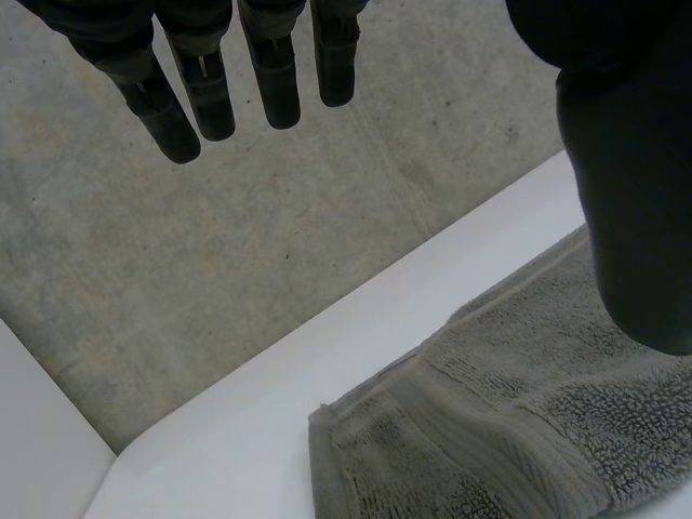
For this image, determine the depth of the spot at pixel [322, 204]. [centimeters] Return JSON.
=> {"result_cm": 63.9}
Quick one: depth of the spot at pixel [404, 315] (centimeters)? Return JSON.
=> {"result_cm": 47.9}
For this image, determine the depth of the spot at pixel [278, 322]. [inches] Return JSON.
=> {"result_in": 25.2}
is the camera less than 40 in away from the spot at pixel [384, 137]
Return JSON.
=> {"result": true}
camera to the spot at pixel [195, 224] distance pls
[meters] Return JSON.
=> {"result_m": 0.600}
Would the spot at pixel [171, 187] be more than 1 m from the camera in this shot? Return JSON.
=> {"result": false}
